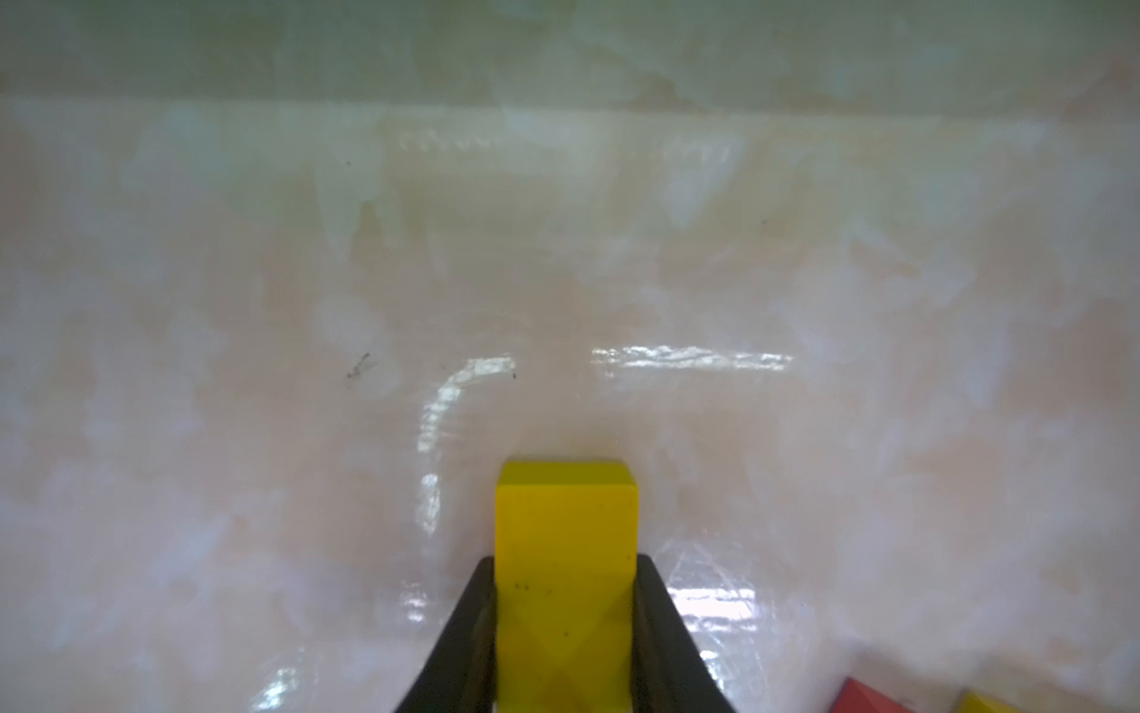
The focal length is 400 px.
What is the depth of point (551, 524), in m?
0.081
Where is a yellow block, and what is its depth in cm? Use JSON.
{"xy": [564, 506], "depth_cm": 8.1}
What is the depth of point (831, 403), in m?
0.096
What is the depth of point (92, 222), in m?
0.092
